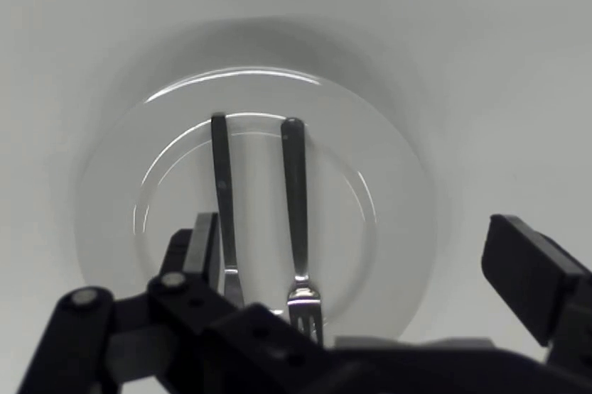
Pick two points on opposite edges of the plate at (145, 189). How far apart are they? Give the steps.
Physical size ~ 24.6 cm
Opposite edges: (90, 159), (434, 231)
Apparent size = sqrt((434 - 90)**2 + (231 - 159)**2) = 351 px
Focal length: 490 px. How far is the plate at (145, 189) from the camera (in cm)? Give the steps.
Depth = focal length * physical size / apparent size = 490 * 24.6 / 351 = 34.3 cm
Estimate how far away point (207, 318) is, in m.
0.10
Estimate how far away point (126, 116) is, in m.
0.34
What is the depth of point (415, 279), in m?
0.35
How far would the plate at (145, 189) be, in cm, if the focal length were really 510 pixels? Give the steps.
Depth = focal length * physical size / apparent size = 510 * 24.6 / 351 = 35.7 cm
